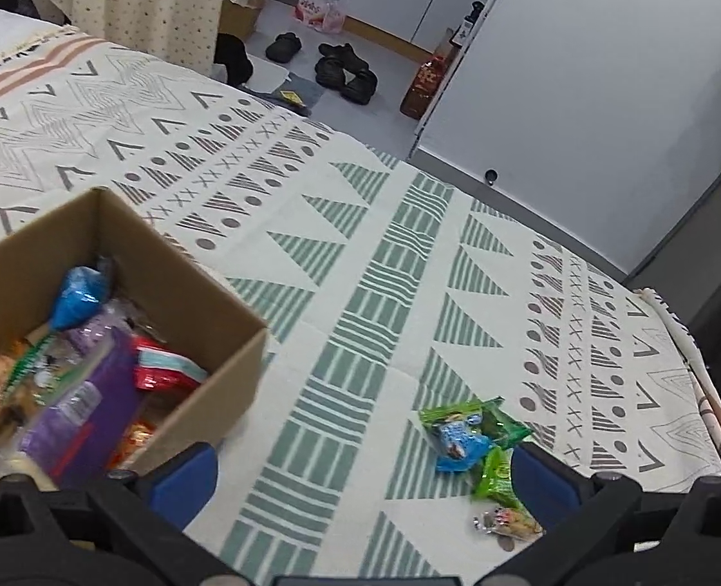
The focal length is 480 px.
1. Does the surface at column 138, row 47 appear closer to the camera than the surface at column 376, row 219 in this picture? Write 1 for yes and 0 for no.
0
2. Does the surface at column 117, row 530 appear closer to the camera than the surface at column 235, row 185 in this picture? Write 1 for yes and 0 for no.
1
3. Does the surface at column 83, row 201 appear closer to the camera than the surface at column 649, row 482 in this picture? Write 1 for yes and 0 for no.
1
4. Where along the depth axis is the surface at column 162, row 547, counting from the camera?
0.065 meters
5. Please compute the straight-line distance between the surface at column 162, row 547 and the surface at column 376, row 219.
0.476 meters
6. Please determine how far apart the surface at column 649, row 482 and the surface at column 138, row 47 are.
1.052 meters
